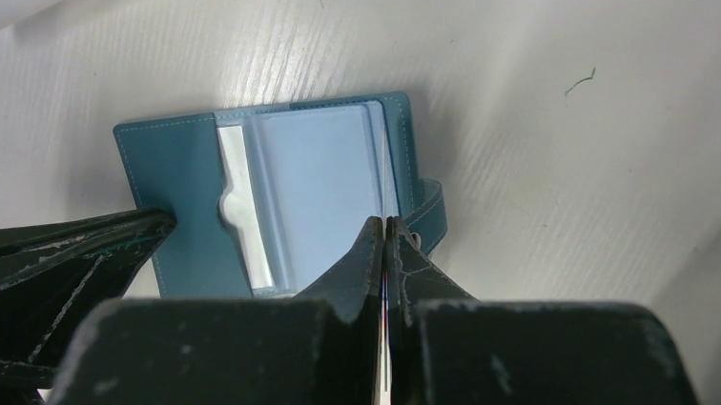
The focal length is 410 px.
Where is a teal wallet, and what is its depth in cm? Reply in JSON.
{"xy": [271, 176], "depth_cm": 21.1}
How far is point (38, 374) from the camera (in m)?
0.172
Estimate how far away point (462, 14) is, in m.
0.188
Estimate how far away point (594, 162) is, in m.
0.200
